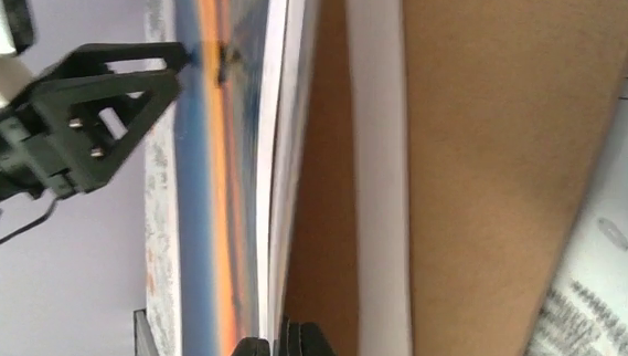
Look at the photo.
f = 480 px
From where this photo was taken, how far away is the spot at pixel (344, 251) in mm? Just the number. 160
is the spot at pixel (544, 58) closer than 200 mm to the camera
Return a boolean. true
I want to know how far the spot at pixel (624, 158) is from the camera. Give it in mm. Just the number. 95
